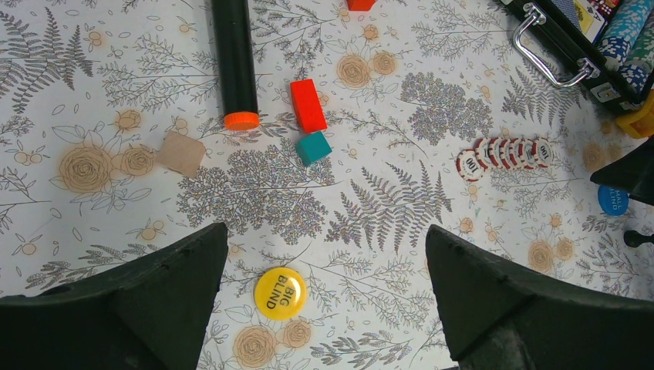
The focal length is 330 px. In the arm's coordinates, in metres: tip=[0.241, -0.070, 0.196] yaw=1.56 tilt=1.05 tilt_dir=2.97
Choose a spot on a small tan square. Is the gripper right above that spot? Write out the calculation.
Small tan square: pixel (183, 150)
Spot straight below the gripper: (272, 235)
Offset right in the picture ≈ -0.083 m
Offset up in the picture ≈ 0.070 m
Picture right, in the arm's axes = (cos(yaw), sin(yaw)) = (cos(1.56), sin(1.56)) = (0.011, 1.000)
Picture up, in the arm's axes = (-sin(yaw), cos(yaw)) = (-1.000, 0.011)
Move = offset right × picture right + offset up × picture up = -0.083 × (0.011, 1.000) + 0.070 × (-1.000, 0.011) = (-0.071, -0.082) m
Target = tip + move = (0.241, -0.070) + (-0.071, -0.082) = (0.170, -0.152) m
Distance to move = √((-0.071)² + (-0.082)²) = 0.108 m
Lined up (within 0.02 m)? 0.108 ≥ 0.02, so no
